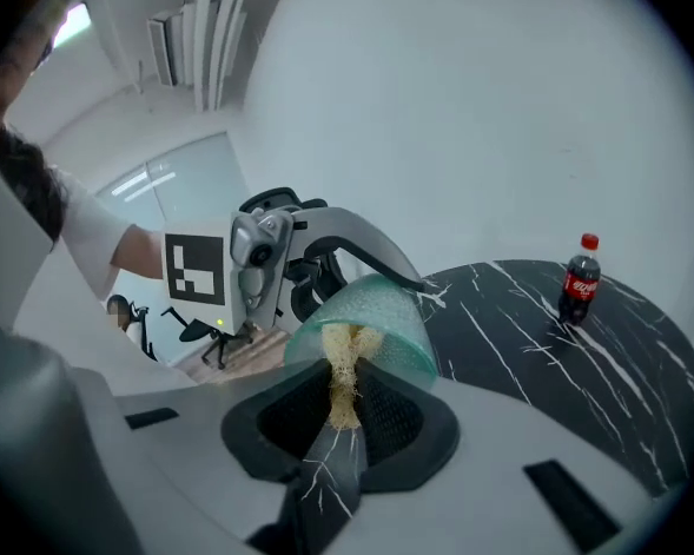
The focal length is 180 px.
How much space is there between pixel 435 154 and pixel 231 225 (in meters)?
0.77

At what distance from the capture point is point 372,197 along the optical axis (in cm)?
92.5

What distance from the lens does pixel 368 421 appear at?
3.30 inches

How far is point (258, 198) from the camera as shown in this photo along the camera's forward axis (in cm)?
69.9

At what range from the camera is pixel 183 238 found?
9.9 cm

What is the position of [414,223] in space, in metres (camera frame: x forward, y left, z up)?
(0.822, -0.331, 0.265)

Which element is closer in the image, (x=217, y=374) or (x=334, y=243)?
(x=334, y=243)

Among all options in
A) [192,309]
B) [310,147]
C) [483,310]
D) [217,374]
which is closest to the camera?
[192,309]

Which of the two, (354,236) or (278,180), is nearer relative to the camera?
(354,236)

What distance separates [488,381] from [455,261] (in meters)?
0.66

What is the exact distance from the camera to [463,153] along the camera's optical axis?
490 mm

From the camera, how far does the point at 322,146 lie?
37.86 inches

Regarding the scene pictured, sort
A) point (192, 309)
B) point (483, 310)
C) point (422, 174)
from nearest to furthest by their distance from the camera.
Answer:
point (192, 309)
point (483, 310)
point (422, 174)

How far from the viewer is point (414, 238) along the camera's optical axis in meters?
0.87

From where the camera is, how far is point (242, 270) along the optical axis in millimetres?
126

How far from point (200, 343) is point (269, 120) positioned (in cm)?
264.3

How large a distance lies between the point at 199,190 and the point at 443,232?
244.0 centimetres

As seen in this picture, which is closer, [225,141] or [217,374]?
[217,374]

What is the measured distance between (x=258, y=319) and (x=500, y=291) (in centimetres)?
46.6

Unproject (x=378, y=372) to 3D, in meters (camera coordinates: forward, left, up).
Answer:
(0.084, -0.016, -0.049)

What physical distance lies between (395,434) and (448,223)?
31.80 inches

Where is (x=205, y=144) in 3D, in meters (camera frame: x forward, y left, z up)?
(1.527, 1.765, 1.658)

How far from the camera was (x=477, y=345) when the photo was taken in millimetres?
258
